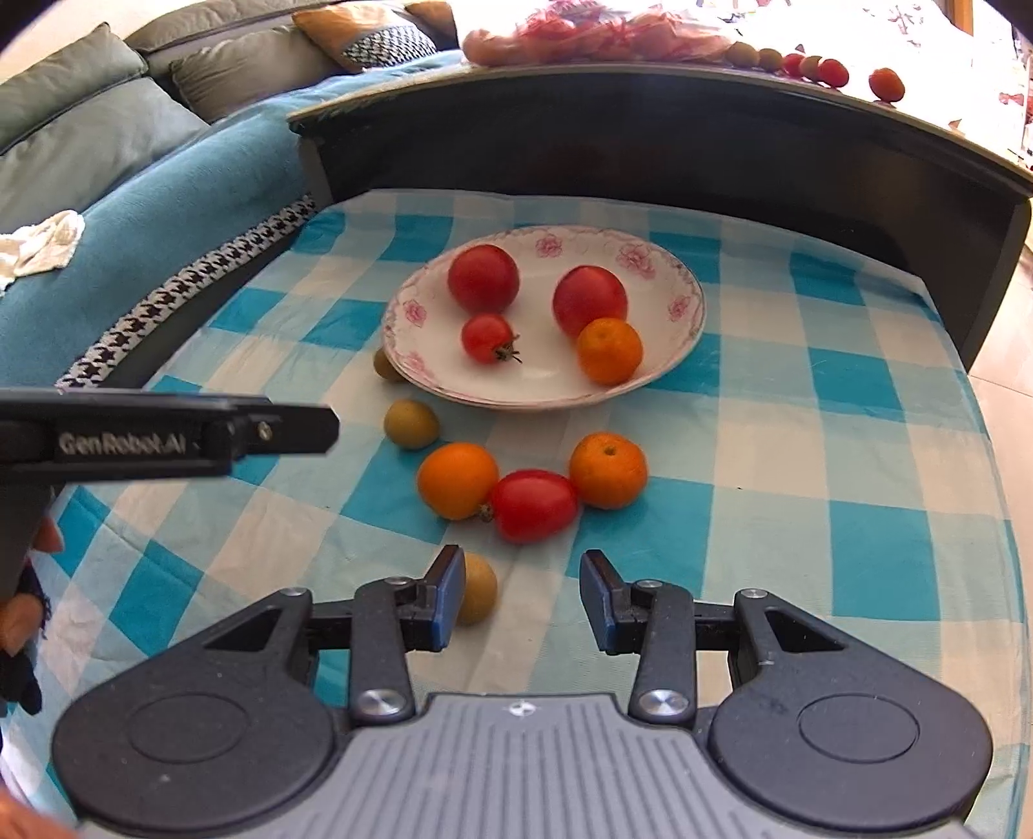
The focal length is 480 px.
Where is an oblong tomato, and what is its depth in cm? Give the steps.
Position in the image: (534, 505)
Edge pixels: (493, 517), (576, 490)
Size in the image = √((576 - 493)² + (517 - 490)²) = 87 px
True size ≈ 3.5 cm
Depth = focal length × true size / size in the image = 480 × 3.5 / 87 = 19.3 cm
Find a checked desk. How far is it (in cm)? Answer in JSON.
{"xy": [807, 451], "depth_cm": 20.6}
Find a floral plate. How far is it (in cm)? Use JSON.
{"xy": [645, 248], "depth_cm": 28.8}
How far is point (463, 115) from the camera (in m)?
0.306
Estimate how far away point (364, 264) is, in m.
0.377
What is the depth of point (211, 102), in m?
0.739
